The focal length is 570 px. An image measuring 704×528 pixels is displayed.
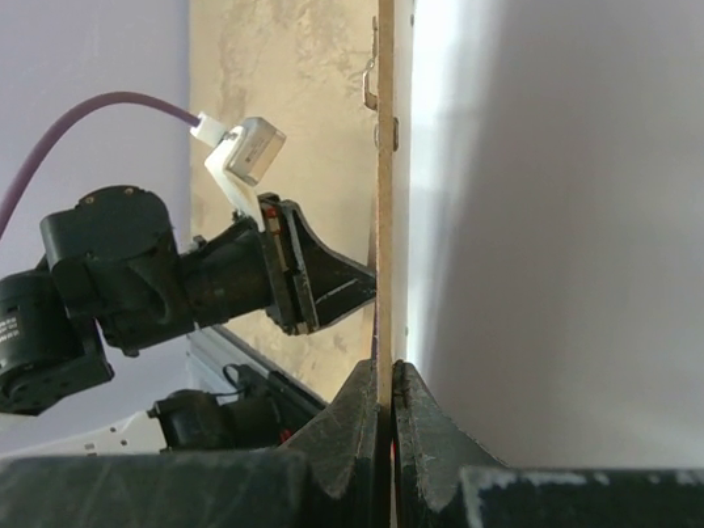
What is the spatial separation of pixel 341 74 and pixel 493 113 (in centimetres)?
18.9

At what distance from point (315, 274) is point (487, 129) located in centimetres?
15.9

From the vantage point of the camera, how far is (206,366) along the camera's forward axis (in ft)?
2.851

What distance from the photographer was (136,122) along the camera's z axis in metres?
0.812

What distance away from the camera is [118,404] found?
884 millimetres

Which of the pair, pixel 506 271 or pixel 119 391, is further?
pixel 119 391

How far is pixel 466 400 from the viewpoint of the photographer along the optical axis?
1.410 ft

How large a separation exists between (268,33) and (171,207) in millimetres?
334

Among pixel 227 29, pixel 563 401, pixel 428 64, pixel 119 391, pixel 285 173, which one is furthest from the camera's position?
pixel 119 391

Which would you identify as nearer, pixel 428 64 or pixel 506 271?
pixel 506 271

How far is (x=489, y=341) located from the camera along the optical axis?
406mm

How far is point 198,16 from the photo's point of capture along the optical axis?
0.780 meters

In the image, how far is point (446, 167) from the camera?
42.6 centimetres

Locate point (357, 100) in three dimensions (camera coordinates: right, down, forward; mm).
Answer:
(5, -146, 510)

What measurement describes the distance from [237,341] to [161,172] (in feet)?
0.891

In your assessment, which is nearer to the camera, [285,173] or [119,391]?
[285,173]

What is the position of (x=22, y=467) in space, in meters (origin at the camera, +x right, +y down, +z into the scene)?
(-0.020, 0.012, 0.035)

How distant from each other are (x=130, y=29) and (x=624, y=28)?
2.222 feet

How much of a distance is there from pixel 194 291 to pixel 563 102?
266 millimetres

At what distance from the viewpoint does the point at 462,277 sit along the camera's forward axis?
42.2 cm

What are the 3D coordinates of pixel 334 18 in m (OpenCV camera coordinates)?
(-0.015, -0.224, 0.526)

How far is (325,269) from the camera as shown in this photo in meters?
0.422

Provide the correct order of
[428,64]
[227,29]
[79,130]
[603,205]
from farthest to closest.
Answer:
1. [79,130]
2. [227,29]
3. [428,64]
4. [603,205]
